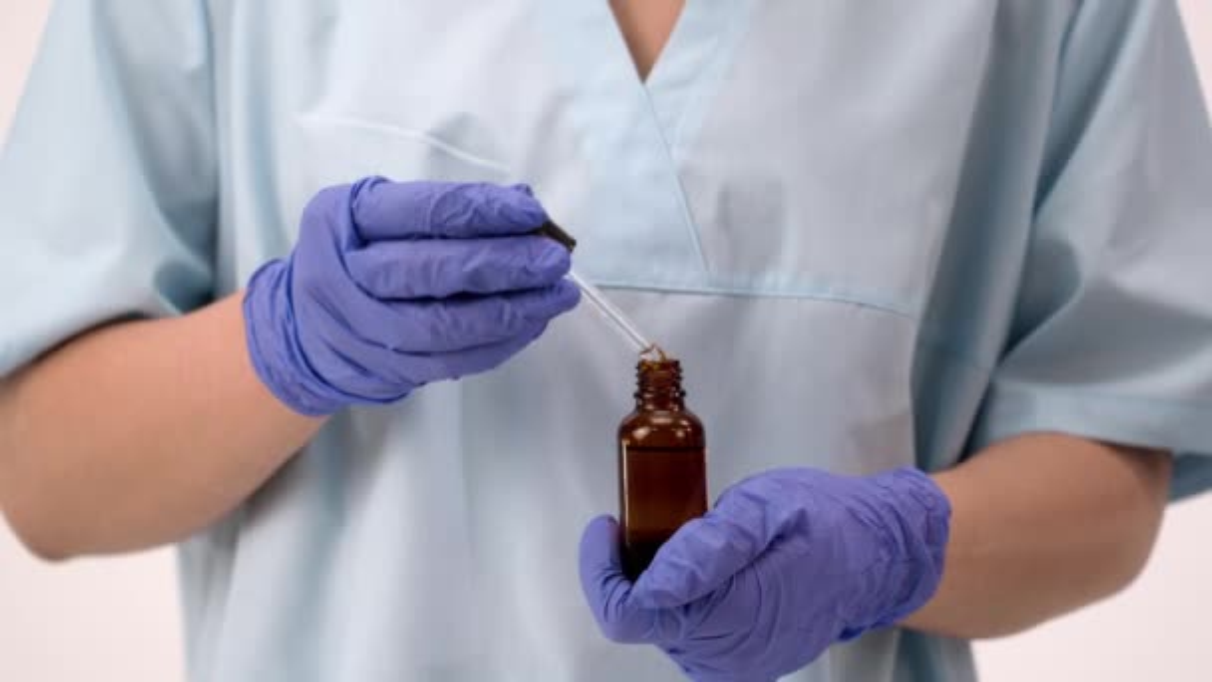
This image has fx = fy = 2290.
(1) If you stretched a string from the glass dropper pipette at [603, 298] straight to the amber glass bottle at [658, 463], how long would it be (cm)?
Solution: Around 9.0 centimetres.
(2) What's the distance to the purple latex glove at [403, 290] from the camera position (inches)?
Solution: 35.6 inches.
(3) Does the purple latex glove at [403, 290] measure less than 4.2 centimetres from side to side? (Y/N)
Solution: N.
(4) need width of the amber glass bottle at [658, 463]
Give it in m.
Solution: Maybe 0.035 metres.
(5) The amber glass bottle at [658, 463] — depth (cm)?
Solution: Somewhere near 90.9 centimetres.
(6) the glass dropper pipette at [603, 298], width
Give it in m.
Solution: Best guess: 0.006 metres.
